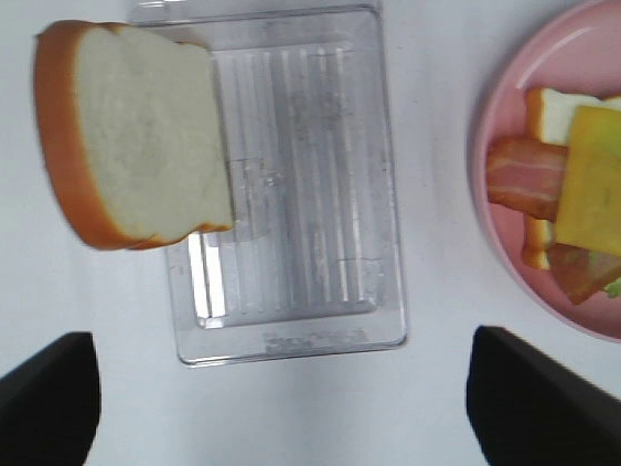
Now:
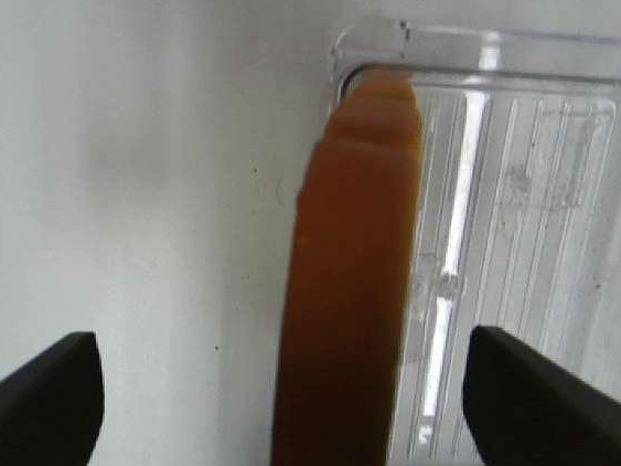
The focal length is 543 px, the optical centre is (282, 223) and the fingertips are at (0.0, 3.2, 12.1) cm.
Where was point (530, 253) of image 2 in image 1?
[324, 148]
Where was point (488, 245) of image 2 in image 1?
[293, 147]
